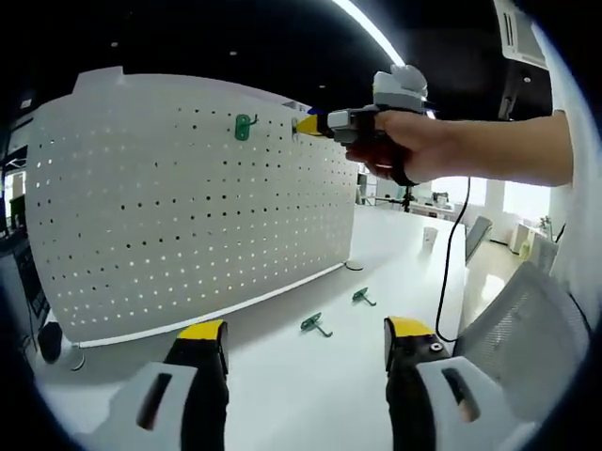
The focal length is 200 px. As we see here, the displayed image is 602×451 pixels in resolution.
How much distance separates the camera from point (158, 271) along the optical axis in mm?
225

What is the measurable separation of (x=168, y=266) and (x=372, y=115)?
0.337 metres

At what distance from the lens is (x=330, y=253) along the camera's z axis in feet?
1.676

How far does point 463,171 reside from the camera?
0.489 feet

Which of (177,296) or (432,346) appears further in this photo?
(177,296)

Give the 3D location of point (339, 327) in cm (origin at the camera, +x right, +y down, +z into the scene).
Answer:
(5.9, 16.7, 30.7)

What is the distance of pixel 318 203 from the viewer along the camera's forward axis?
434mm

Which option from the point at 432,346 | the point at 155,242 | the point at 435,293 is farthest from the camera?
the point at 435,293

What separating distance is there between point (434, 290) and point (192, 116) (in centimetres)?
60.6

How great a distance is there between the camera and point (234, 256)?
316 millimetres

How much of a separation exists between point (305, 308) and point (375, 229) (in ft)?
2.556

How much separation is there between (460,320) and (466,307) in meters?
0.069

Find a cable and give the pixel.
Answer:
(445, 278)

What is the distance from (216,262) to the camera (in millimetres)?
293

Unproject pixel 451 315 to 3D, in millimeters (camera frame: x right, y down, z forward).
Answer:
(309, 181, 305)

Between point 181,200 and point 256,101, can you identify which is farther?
point 256,101

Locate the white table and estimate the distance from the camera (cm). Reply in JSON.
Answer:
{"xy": [310, 395], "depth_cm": 17.5}

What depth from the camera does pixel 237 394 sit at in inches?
6.49

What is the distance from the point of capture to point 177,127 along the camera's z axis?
201 millimetres

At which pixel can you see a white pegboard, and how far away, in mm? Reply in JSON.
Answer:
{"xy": [188, 197], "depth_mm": 241}
